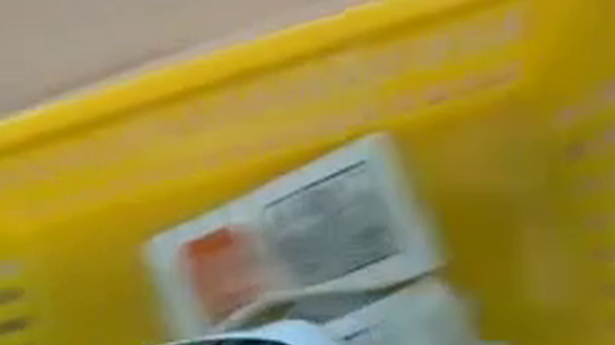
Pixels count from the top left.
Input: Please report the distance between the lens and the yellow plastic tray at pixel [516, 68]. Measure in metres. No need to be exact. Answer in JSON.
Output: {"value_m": 0.16}
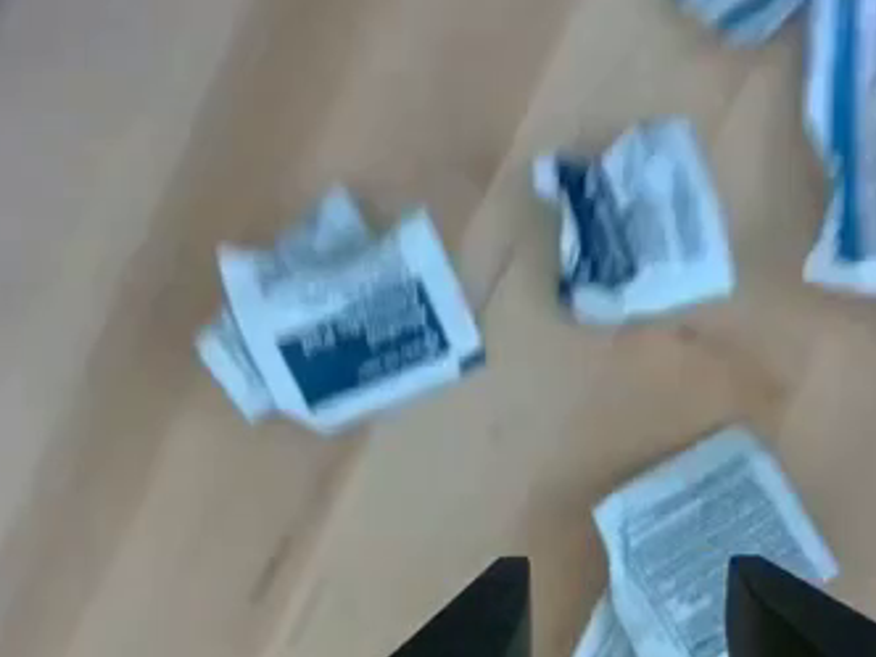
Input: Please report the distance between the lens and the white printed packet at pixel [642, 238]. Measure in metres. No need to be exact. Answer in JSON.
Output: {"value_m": 0.21}
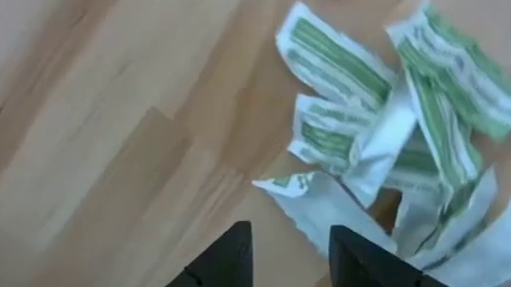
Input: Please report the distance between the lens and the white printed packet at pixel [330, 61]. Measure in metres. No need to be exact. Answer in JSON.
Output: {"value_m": 0.12}
